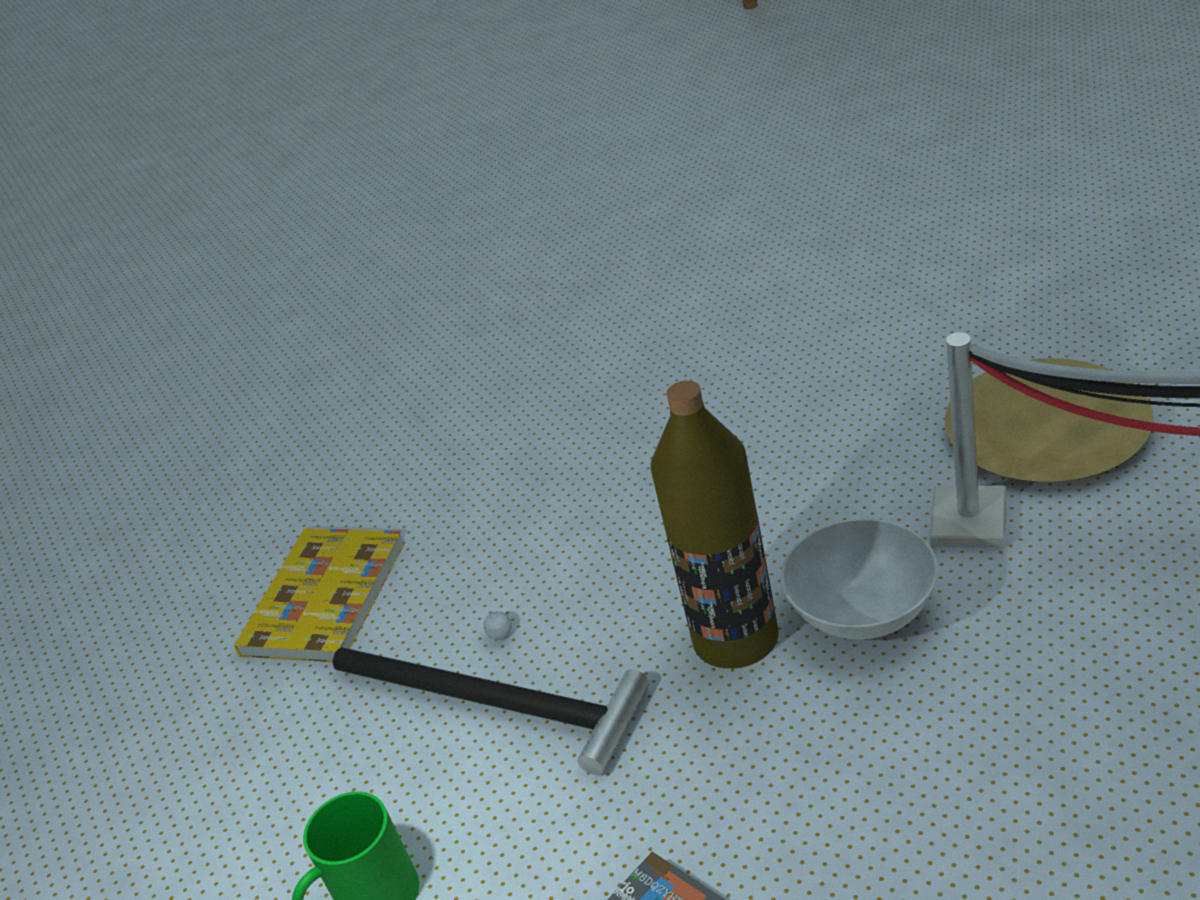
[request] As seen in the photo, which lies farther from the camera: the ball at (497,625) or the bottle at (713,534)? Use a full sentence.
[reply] Comparing the bottle at (713,534) and the ball at (497,625), the more distant object is the ball.
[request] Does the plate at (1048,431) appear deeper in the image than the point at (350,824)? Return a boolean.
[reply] True
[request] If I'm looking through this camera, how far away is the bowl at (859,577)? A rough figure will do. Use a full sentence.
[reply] In camera coordinates, the bowl at (859,577) has a depth of 1.4 m.
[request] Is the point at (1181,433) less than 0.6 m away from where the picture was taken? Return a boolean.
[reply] False
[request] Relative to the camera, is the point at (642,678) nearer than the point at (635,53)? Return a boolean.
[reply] True
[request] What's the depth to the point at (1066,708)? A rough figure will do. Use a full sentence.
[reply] Measured from the camera, the point at (1066,708) is 1.2 m away.
